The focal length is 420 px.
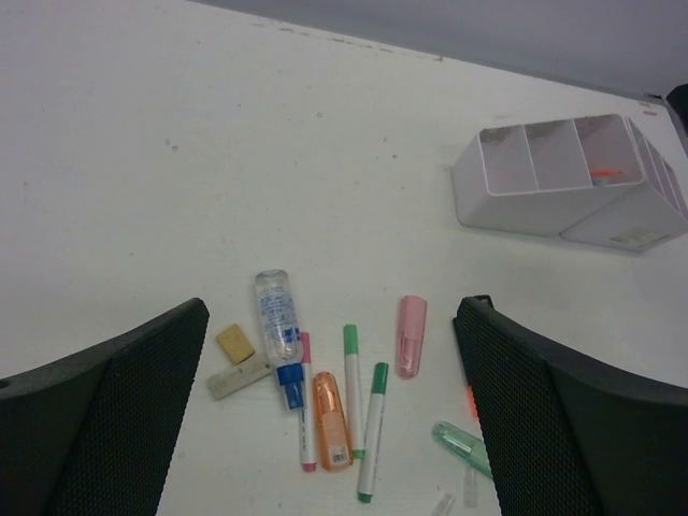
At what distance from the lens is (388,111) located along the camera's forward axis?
0.56 metres

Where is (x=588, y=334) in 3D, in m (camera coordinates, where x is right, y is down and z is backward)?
(0.286, 0.088, -0.499)

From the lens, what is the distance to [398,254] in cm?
47.7

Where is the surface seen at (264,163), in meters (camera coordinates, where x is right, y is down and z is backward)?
(-0.098, -0.112, -0.480)

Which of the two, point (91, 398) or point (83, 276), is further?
point (83, 276)

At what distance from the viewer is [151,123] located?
46.4 cm

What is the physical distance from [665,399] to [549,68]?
2.596 ft

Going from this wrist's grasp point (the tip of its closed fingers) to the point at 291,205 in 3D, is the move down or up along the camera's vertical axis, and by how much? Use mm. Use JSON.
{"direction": "up", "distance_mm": 86}

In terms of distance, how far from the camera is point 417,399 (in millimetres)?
414

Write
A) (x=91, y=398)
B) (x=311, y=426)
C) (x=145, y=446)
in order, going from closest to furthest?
(x=91, y=398) → (x=145, y=446) → (x=311, y=426)

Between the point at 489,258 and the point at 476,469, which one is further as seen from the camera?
the point at 489,258

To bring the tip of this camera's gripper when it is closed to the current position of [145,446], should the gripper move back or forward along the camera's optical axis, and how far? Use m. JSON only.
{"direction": "back", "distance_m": 0.042}

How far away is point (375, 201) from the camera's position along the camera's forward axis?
49.8 centimetres

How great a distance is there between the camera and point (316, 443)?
366 millimetres

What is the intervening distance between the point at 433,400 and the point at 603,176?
0.30 m

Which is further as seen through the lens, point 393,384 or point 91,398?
point 393,384

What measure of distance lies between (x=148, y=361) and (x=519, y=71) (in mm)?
755

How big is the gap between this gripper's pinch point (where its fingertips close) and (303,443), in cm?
25.8

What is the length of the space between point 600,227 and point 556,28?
0.34m

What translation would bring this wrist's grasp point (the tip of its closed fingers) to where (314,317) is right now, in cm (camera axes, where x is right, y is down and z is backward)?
(-2.8, 3.2, -27.3)

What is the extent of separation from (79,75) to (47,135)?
8.8 cm

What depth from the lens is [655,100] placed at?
76.8 centimetres

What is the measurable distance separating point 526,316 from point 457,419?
0.15m

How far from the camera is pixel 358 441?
376mm

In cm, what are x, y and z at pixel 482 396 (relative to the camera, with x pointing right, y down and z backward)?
(4.0, 4.1, -12.7)

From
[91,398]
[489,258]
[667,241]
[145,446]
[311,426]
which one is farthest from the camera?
[667,241]

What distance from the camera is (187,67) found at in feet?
1.67
